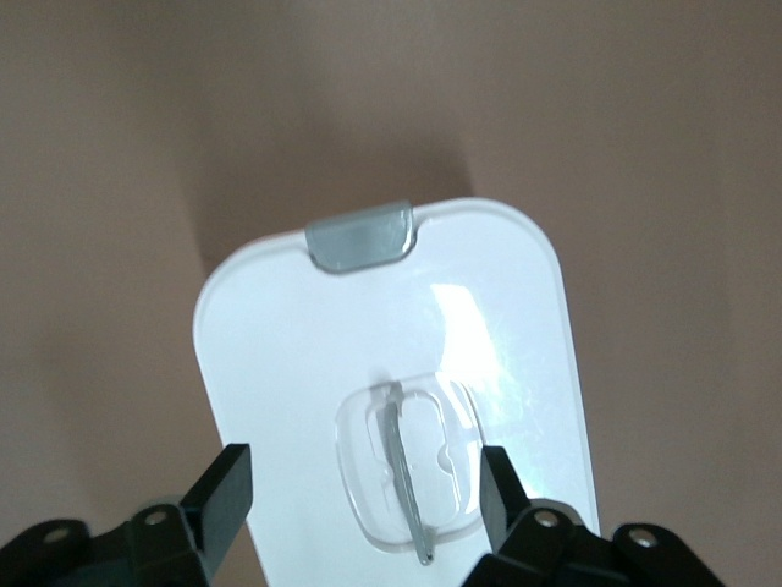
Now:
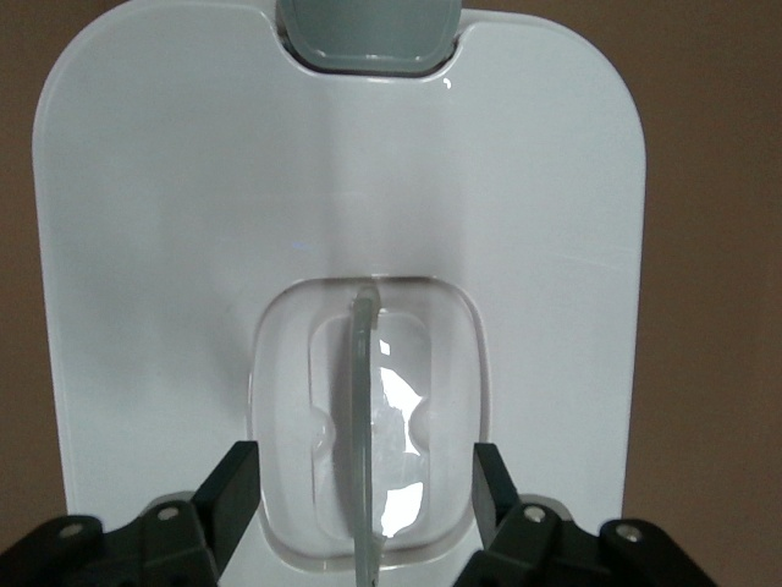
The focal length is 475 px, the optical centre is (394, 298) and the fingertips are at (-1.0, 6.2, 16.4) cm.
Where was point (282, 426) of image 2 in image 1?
[361, 472]
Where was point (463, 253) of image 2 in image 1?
[449, 355]
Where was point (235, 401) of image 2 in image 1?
[331, 462]
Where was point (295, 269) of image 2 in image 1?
[350, 384]
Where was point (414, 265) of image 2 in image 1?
[420, 368]
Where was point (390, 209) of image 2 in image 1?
[398, 339]
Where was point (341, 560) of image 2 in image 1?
[411, 544]
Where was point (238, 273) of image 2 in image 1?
[318, 392]
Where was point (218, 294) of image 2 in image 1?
[309, 405]
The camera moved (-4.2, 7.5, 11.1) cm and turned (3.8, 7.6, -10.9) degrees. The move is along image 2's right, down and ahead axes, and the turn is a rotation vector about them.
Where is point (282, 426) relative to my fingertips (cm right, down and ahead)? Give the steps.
Same point in image 1: (361, 472)
Lens distortion: small
With the camera's turn undone = (361, 472) rotated by (-3.8, -7.6, 10.9) degrees = (258, 497)
Parallax in y = 497 - 426 = 71 px
Pixels from centre = 497 - 298 = 199 px
Depth = (focal length * move down - pixels from centre * move ahead) / parallax = (475 * 7.5 - 199 * 11.1) / 71 = (3562.5 - 2208.9) / 71 = 1353.6 / 71 = 19.1 cm
Right of the camera = (x - centre x) * depth / focal length = (282 - 394) * 19.1 / 475 = -4.5 cm
Down from the camera = (y - centre y) * depth / focal length = (426 - 298) * 19.1 / 475 = 5.1 cm
From the fingertips = (right, down, depth) - fingertips = (-4.5, 5.1, 19.1) - (-1.0, 6.2, 16.4) = (-3.5, -1.1, 2.7) cm
Between the fingers? no
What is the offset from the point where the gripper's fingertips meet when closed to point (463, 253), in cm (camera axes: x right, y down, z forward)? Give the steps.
Same point in image 1: (449, 355)
Lens distortion: small
With the camera's turn undone = (449, 355) rotated by (-3.8, -7.6, 10.9) degrees = (372, 390)
Parallax in y = 390 - 253 = 137 px
Pixels from centre = 390 - 298 = 92 px
Depth = (focal length * move down - pixels from centre * move ahead) / parallax = (475 * 7.5 - 92 * 11.1) / 137 = (3562.5 - 1021.2) / 137 = 2541.3 / 137 = 18.5 cm
Right of the camera = (x - centre x) * depth / focal length = (463 - 394) * 18.5 / 475 = 2.7 cm
Down from the camera = (y - centre y) * depth / focal length = (253 - 298) * 18.5 / 475 = -1.8 cm
From the fingertips = (right, down, depth) - fingertips = (2.7, -1.8, 18.5) - (-1.0, 6.2, 16.4) = (3.7, -8.0, 2.1) cm
Between the fingers? no
